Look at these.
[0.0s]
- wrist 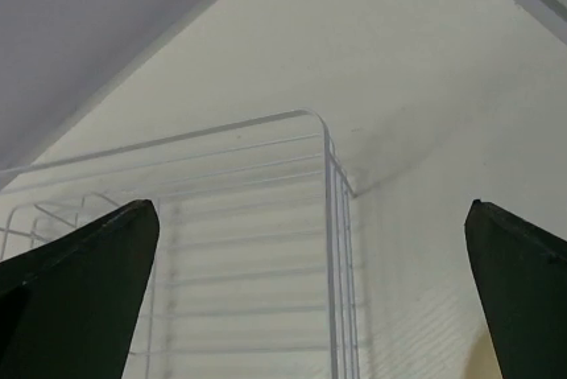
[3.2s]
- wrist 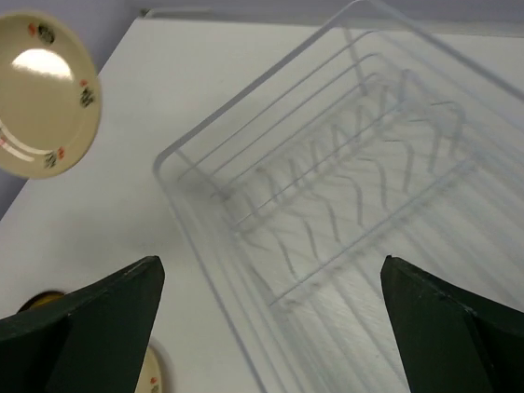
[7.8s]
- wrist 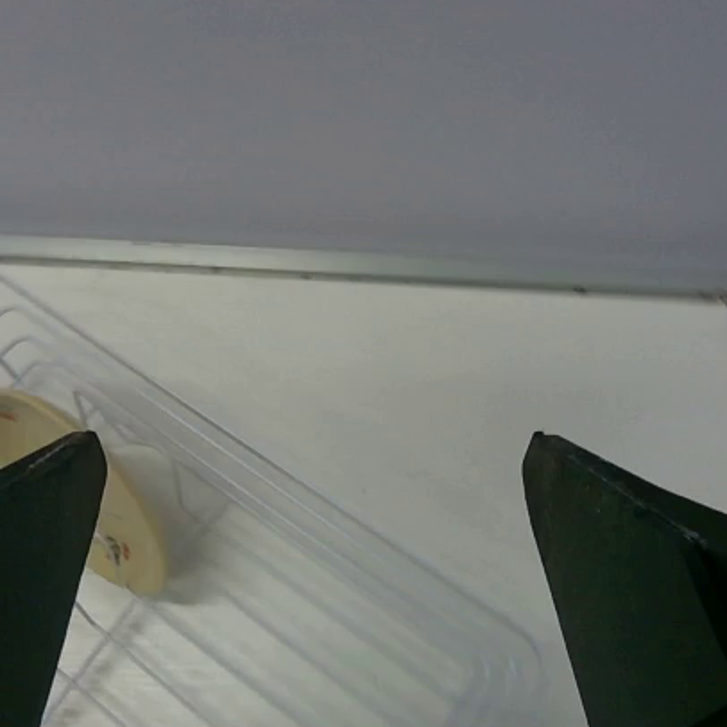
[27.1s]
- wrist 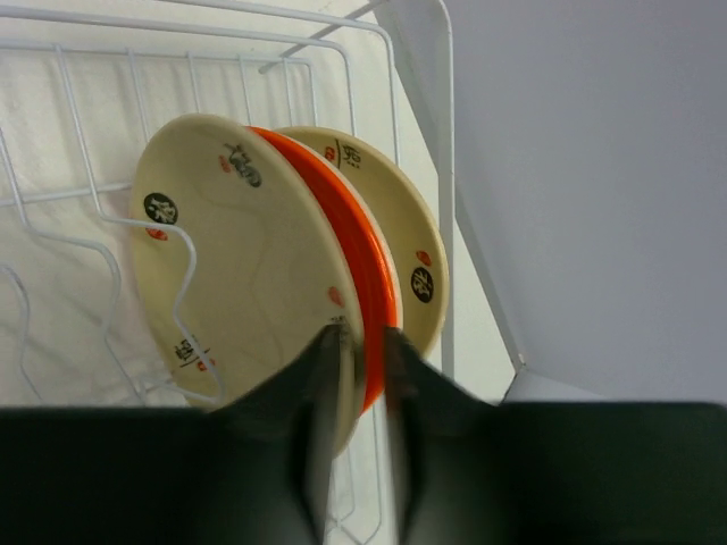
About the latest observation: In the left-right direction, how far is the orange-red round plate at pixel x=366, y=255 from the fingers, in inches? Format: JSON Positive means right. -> {"right_in": 0.1}
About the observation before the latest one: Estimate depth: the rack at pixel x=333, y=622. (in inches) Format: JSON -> {"result_in": 17.4}
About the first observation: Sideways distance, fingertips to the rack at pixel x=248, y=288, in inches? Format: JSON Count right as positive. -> {"right_in": -2.1}
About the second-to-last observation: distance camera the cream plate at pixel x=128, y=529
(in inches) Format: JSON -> {"result_in": 15.9}
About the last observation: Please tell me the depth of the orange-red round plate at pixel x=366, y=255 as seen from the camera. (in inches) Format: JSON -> {"result_in": 6.6}
